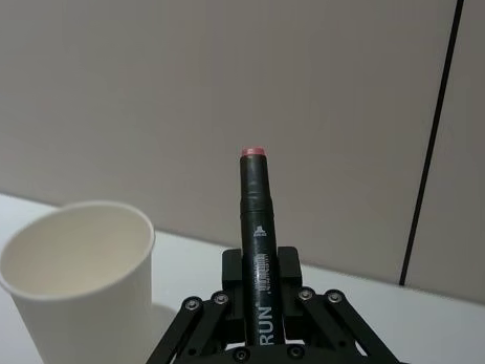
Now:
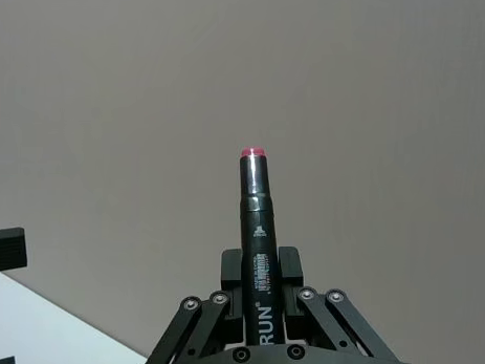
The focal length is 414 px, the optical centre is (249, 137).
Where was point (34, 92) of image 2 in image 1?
out of view
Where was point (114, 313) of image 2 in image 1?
[3, 177]
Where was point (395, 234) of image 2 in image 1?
[190, 73]
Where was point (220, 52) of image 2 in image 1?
out of view
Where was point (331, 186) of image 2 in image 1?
[140, 43]
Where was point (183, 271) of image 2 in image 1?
[48, 132]
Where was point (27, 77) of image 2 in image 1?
out of view
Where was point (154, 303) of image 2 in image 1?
[33, 162]
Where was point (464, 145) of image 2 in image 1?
out of view
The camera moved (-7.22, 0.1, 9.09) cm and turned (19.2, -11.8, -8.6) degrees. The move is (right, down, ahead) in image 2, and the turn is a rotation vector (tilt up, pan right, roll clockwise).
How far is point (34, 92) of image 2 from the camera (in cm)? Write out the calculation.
Match in image 1: out of view, so can't triangulate
Depth ~ 46.7 cm
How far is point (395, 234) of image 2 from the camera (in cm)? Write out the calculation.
Match in image 1: (190, 73)
Lens distortion: small
With the camera's turn undone = (190, 73) rotated by (-19.2, 11.8, 8.6) degrees = (276, 211)
Shift in x = 276 - 395 = -119 px
Pixels from centre = 276 - 249 = 27 px
Depth = (focal length * move right - pixels from centre * move ahead) / shift = (414 * (-7.22) - 27 * 9.09) / (-119) = (-2989.08 - 245.43) / (-119) = -3234.51 / (-119) = 27.2 cm
